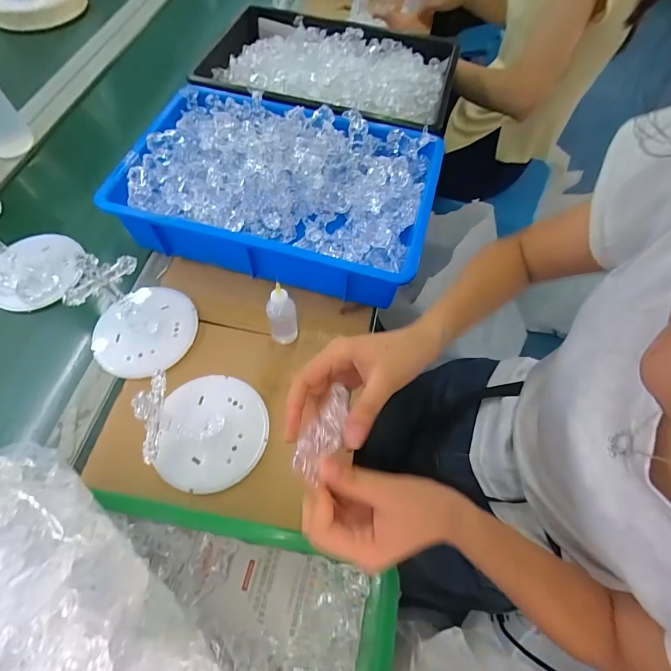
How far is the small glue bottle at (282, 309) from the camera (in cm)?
46.1
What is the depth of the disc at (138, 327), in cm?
49.4
